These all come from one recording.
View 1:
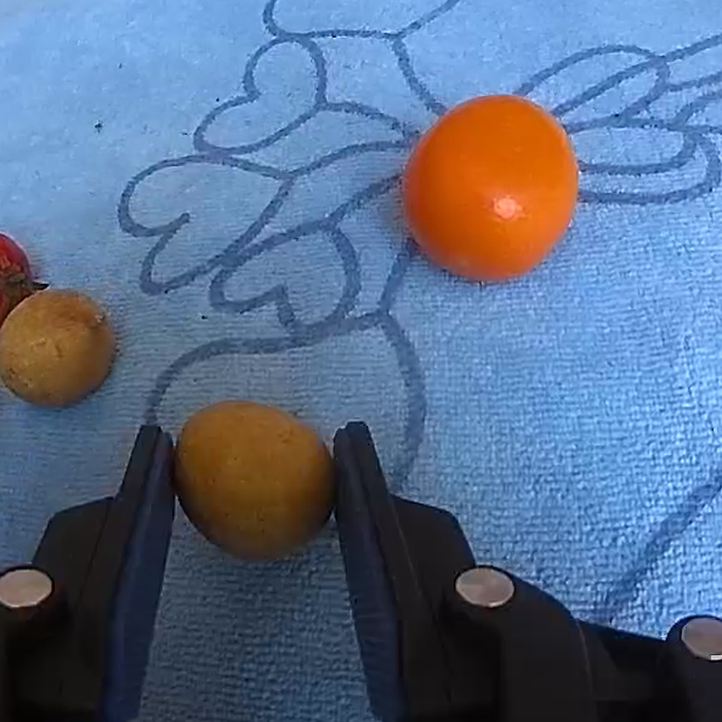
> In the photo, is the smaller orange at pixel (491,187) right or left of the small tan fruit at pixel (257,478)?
right
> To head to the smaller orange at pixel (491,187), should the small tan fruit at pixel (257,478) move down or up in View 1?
up
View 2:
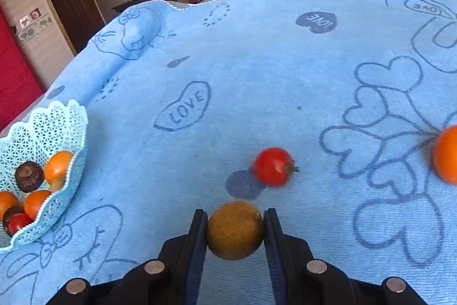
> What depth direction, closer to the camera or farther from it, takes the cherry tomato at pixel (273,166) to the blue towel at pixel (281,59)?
farther
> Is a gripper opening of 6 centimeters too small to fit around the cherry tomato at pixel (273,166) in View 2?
No
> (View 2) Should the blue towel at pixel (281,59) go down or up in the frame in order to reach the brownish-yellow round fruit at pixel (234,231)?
down
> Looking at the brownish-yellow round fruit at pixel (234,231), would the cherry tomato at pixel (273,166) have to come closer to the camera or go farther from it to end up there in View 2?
closer
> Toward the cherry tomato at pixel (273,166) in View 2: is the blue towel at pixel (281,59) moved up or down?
down
